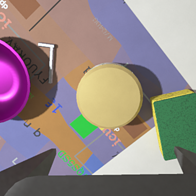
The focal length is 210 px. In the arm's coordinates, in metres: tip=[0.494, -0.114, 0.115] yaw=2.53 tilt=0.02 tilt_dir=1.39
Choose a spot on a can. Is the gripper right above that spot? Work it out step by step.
Can: pixel (109, 95)
Spot straight below the gripper: (113, 101)
Error right in the picture ~ -0.005 m
Error up in the picture ~ 0.007 m
Picture right, in the arm's axes = (cos(yaw), sin(yaw)) = (cos(2.53), sin(2.53)) = (-0.819, 0.574)
Picture up, in the arm's axes = (-sin(yaw), cos(yaw)) = (-0.574, -0.819)
Move = error right * picture right + error up * picture up = -0.005 * (-0.819, 0.574) + 0.007 * (-0.574, -0.819) = (0.000, -0.009) m
New position = tip + move = (0.494, -0.114) + (0.000, -0.009) = (0.494, -0.123) m
Distance to move = sqrt(0.000**2 + (-0.009)**2) = 0.009 m
Lined up (within 0.02 m)? 0.009 < 0.02, so yes
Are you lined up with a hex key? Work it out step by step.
Hex key: pixel (51, 58)
Spot straight below the gripper: (113, 101)
Error right in the picture ~ -0.082 m
Error up in the picture ~ 0.052 m
Picture right, in the arm's axes = (cos(yaw), sin(yaw)) = (cos(2.53), sin(2.53)) = (-0.819, 0.574)
Picture up, in the arm's axes = (-sin(yaw), cos(yaw)) = (-0.574, -0.819)
Move = error right * picture right + error up * picture up = -0.082 * (-0.819, 0.574) + 0.052 * (-0.574, -0.819) = (0.037, -0.090) m
New position = tip + move = (0.494, -0.114) + (0.037, -0.090) = (0.531, -0.204) m
Distance to move = sqrt(0.037**2 + (-0.090)**2) = 0.097 m
Lined up (within 0.02 m)? 0.097 >= 0.02, so no
